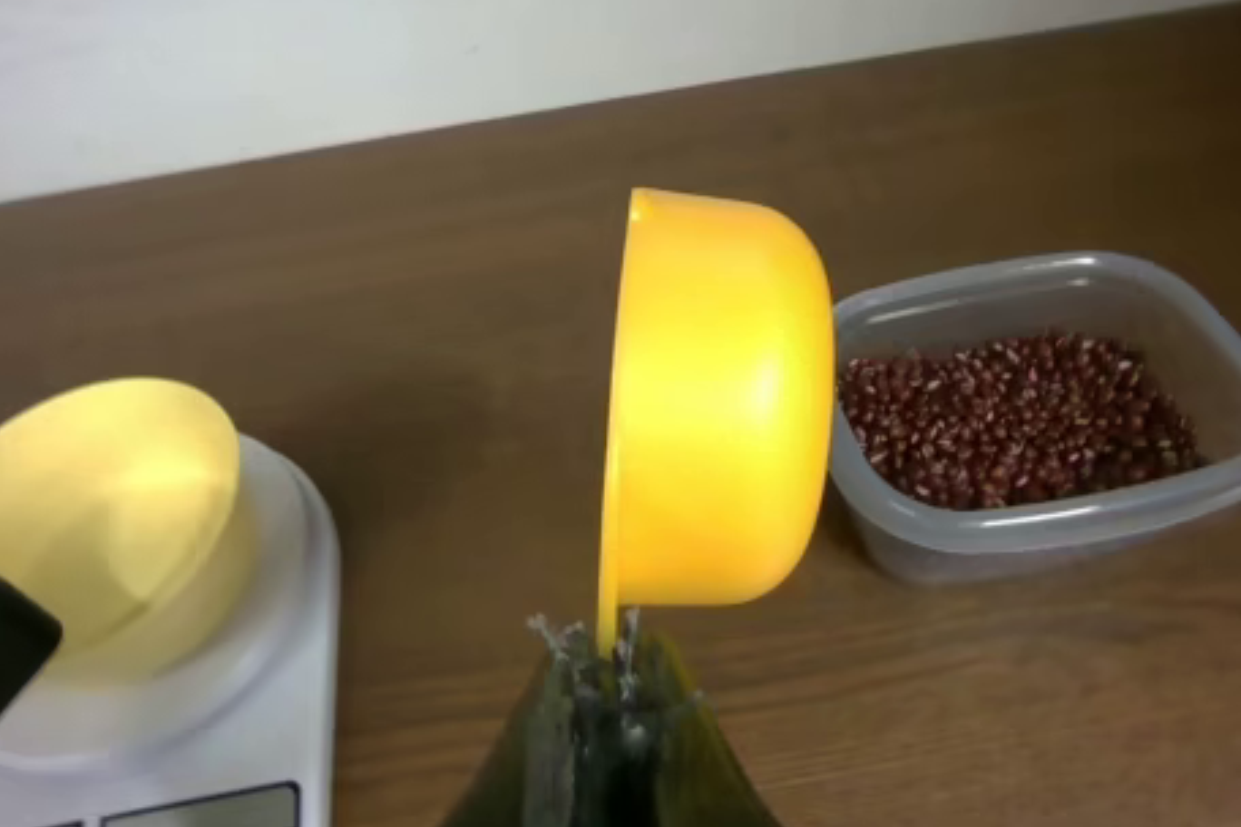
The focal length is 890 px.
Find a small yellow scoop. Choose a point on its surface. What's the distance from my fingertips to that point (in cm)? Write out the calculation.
Where the fingertips would meet: pixel (621, 671), depth ≈ 9.5 cm
Small yellow scoop: pixel (719, 412), depth ≈ 9.4 cm
Ahead = object depth − fingertip depth = 9.4 − 9.5 = -0.1 cm
Right of the fingertips ≈ 1.0 cm
Down from the fingertips ≈ -2.8 cm
Total distance = √(ahead² + right² + down²) = √((-0.1)² + 1.0² + (-2.8)²) = 3.0 cm
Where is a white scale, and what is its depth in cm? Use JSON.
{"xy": [186, 754], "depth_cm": 30.9}
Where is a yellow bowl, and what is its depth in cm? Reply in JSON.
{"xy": [83, 501], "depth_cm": 35.7}
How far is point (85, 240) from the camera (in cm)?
55.9
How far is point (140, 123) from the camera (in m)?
0.572
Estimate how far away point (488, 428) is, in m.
0.428
